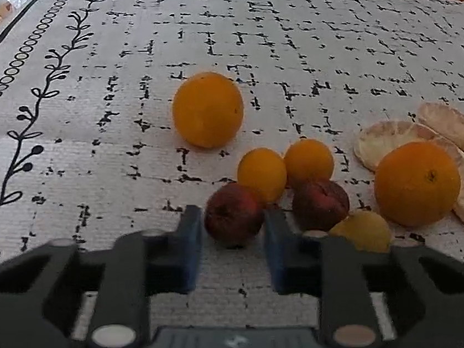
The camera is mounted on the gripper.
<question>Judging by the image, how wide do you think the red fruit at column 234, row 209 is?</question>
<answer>Approximately 2.4 centimetres</answer>
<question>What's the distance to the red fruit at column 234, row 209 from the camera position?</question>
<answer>Approximately 15.1 centimetres</answer>
